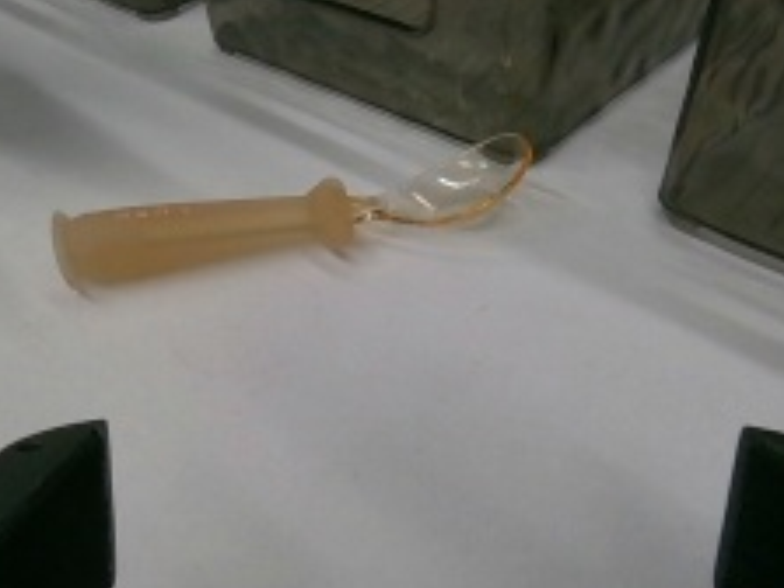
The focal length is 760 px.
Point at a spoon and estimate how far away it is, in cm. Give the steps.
Position in the image: (124, 243)
Endpoints: (57, 258), (522, 173)
Apparent span = √((522 - 57)² + (258 - 173)²) = 473 px
Real span ≈ 13.2 cm
Distance = focal length × real span / apparent span = 760 × 13.2 / 473 = 21.2 cm
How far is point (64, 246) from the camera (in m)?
0.200
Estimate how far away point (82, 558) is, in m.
0.082
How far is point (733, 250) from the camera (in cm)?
19.2
